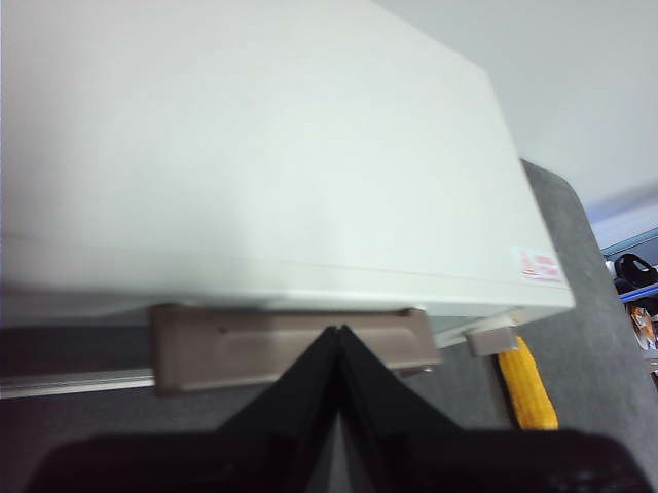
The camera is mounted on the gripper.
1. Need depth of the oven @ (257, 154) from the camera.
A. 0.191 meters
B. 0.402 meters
A
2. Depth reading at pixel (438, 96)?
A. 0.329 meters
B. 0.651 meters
A
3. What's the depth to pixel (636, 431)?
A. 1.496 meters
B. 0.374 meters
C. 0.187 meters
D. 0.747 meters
D
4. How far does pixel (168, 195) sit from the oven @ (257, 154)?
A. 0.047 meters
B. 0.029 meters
A
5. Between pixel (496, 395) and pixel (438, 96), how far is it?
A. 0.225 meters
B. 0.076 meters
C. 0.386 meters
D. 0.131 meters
C
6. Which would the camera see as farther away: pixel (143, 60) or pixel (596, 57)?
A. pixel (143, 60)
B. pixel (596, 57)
B
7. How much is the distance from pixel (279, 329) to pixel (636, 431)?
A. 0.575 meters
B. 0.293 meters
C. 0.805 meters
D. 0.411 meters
C
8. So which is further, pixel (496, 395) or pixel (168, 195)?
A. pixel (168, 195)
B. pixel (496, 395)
B
